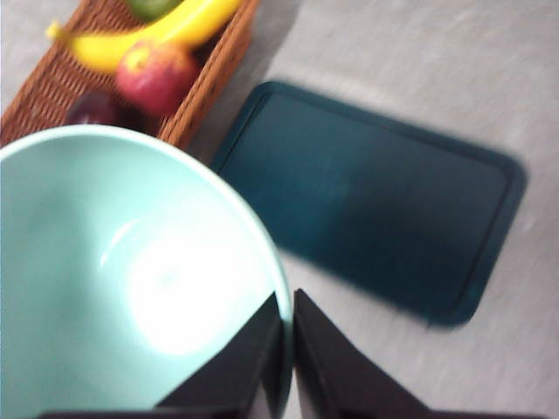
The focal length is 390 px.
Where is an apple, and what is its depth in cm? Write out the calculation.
Position in the image: (155, 72)
Edges: (135, 104), (174, 44)
Apparent size = √((174 − 135)² + (104 − 44)²) = 72 px
Real size ≈ 6.6 cm
Depth = focal length × real size ÷ apparent size = 390 × 6.6 ÷ 72 = 35.8 cm
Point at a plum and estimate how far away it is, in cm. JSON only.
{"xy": [91, 107], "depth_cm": 36.5}
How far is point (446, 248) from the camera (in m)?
0.324
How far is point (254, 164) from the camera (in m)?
0.386
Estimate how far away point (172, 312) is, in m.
0.167
